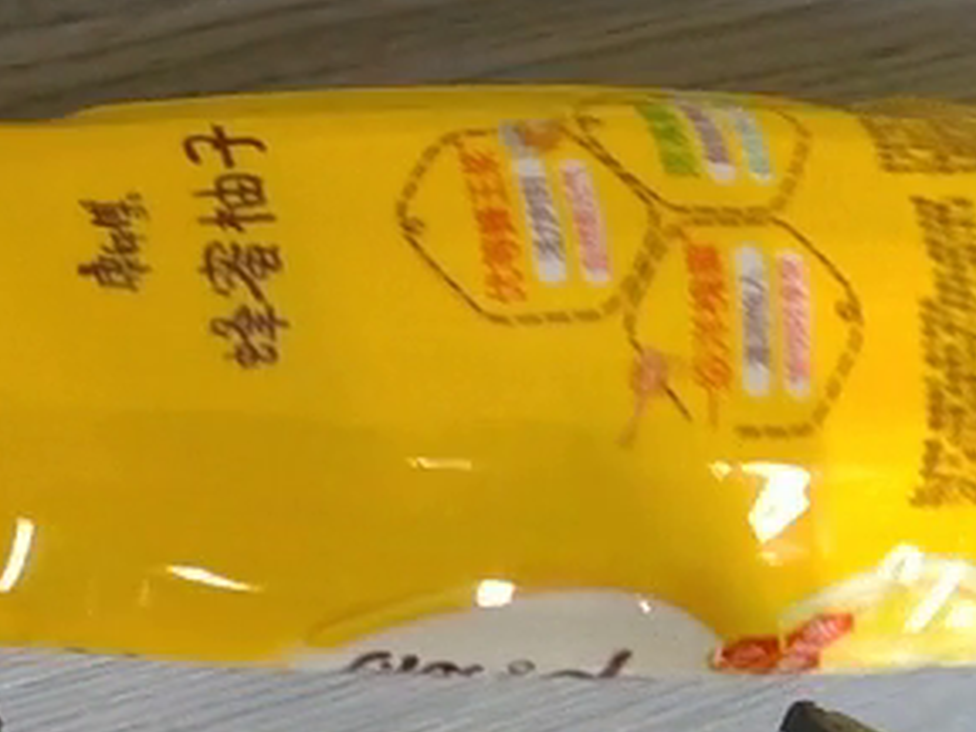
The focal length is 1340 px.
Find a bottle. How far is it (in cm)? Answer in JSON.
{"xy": [404, 381], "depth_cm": 11.5}
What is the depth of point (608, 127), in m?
0.125
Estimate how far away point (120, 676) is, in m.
0.198
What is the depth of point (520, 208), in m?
0.118
